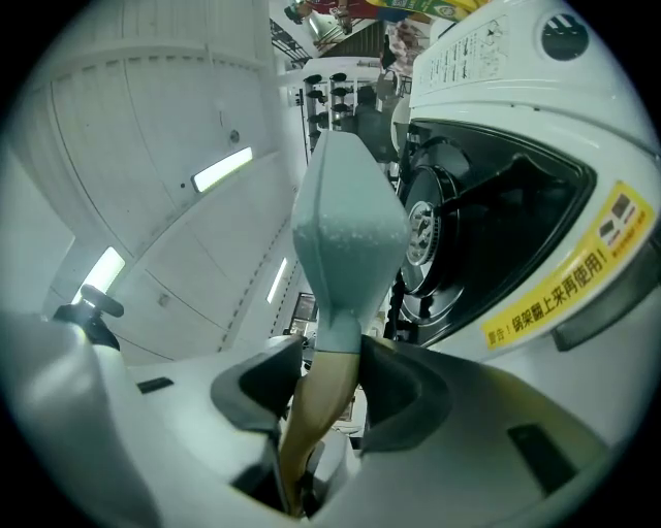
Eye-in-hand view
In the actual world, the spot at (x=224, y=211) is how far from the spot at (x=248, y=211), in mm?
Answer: 623 mm
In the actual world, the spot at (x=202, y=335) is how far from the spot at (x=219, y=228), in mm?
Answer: 1632 mm
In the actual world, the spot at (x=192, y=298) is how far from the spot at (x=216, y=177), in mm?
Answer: 1563 mm
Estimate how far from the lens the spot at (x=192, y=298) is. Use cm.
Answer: 165.7 cm
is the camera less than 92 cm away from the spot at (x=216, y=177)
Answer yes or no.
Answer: no
